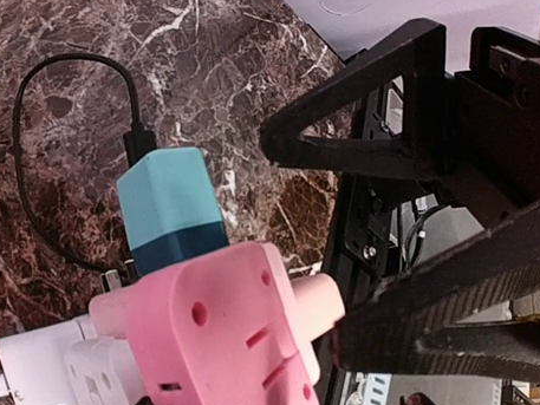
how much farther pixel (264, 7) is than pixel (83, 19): 15.1 centimeters
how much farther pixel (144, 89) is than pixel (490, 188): 13.9 centimeters
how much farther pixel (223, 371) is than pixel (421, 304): 2.7 centimeters
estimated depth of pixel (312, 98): 13.6 centimeters
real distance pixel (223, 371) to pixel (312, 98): 9.2 centimeters
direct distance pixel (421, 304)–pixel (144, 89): 25.5 centimeters
